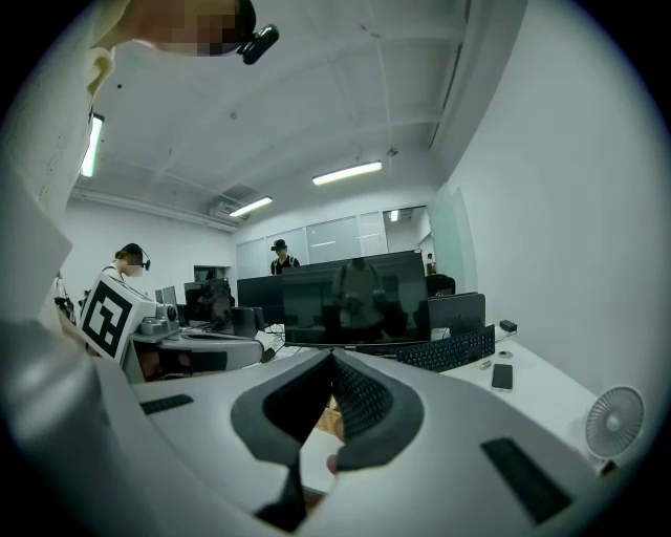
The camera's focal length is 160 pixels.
how far is it the point at (349, 257) to the point at (315, 259)
[m] Round it. Reply in plain English.
Answer:
The 3D distance between the point at (349, 257) and the point at (315, 259) comes to 0.8 metres.
How much more distant than the point at (347, 168) is the point at (315, 259)? [m] Round it. Reply in plain English.
Answer:
With the point at (347, 168) set to zero depth, the point at (315, 259) sits at 1.1 metres.
What's the 3D distance the point at (194, 262) to the point at (360, 273)? [m] Round it. Reply in plain English.
Answer:
The point at (194, 262) and the point at (360, 273) are 4.5 metres apart.
What distance is the point at (360, 273) from the camera at? [m] Round it. Reply in plain English.
Answer:
The point at (360, 273) has a depth from the camera of 0.6 metres.
